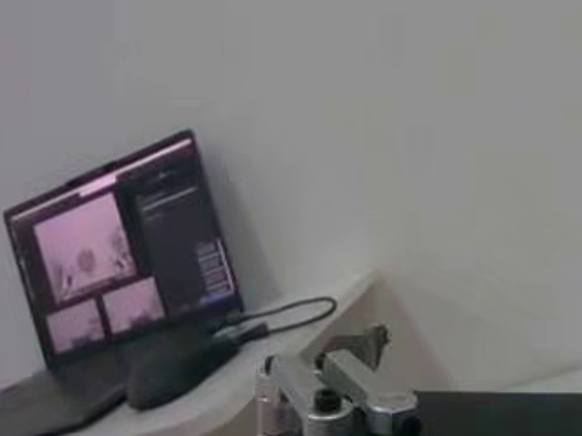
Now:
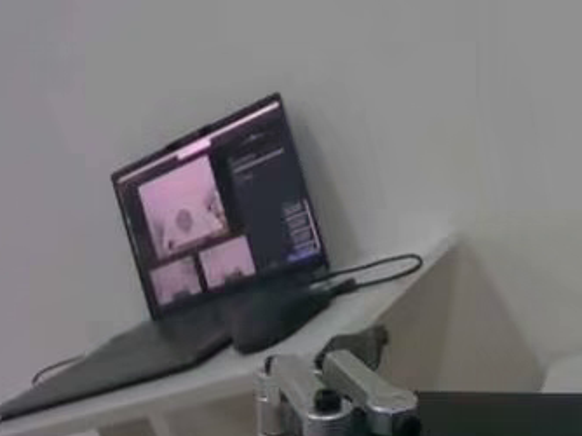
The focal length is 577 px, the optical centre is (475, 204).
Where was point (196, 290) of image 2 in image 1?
[97, 336]
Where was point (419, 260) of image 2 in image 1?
[333, 303]
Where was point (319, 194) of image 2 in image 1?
[233, 234]
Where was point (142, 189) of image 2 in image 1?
[38, 228]
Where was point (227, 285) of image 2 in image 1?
[132, 330]
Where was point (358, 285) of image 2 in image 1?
[269, 330]
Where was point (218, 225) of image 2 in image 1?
[124, 267]
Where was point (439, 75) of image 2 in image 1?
[358, 115]
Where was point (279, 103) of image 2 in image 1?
[192, 140]
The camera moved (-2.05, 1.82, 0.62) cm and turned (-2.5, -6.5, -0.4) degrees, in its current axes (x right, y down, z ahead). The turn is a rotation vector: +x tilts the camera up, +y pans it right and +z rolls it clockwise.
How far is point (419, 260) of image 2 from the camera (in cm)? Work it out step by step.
In image 1: (333, 303)
Lens distortion: small
Without the rotation = (333, 303) rotated by (2.5, 6.5, 0.4) degrees = (401, 275)
Parallax in x = 401 - 419 = -18 px
Pixels from centre = 401 - 475 = -74 px
Depth = (focal length * move right - pixels from centre * move ahead) / parallax = (577 * (-2.05) - (-74) * 0.62) / (-18) = (-1182.85 - (-45.88)) / (-18) = -1136.97 / (-18) = 63.2 cm
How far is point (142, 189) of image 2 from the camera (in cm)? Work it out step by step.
In image 1: (38, 228)
Lens distortion: too large to triangulate
Depth: about 92.8 cm
